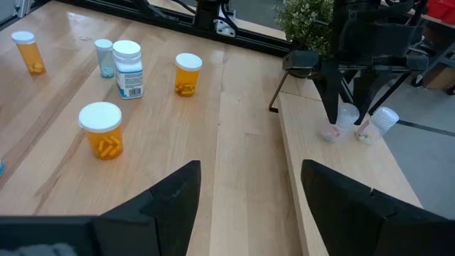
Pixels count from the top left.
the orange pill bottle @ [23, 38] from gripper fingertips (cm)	41.3
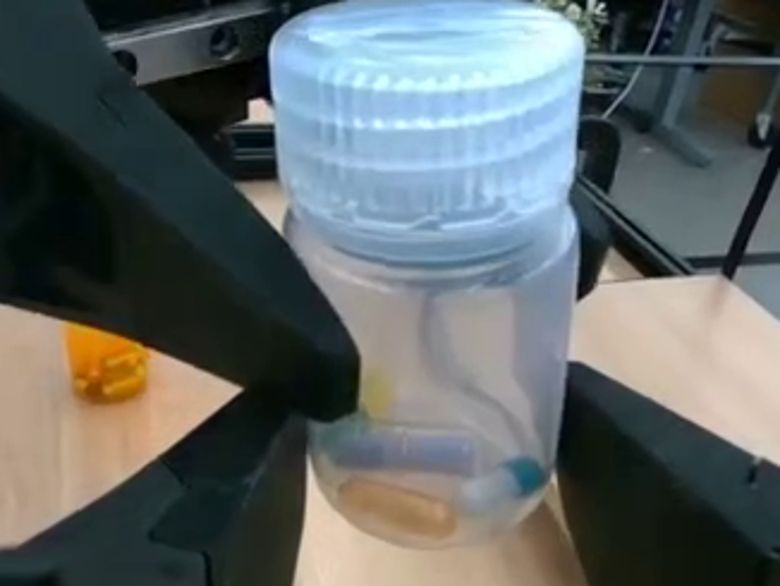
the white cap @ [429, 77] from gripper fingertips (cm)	5.0
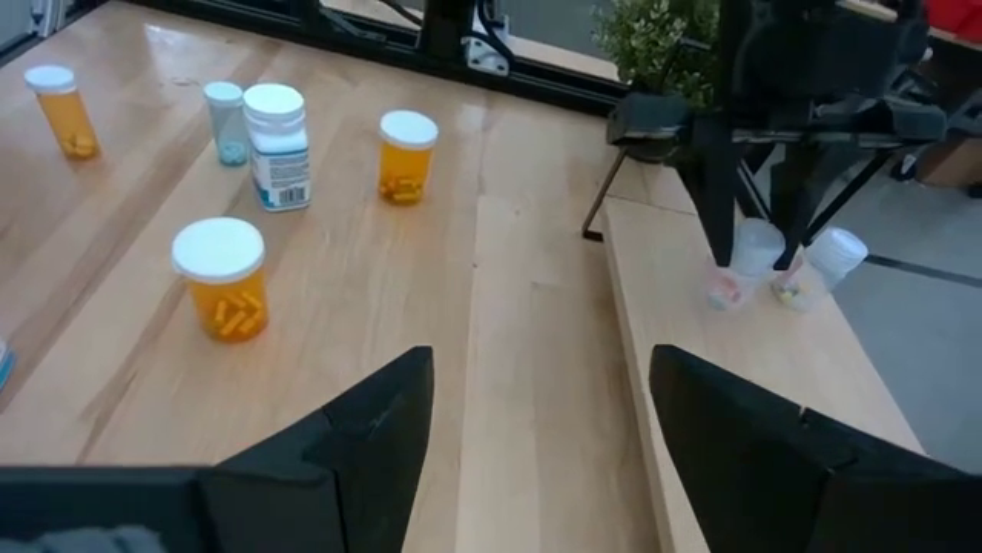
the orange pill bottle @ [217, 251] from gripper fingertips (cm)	22.6
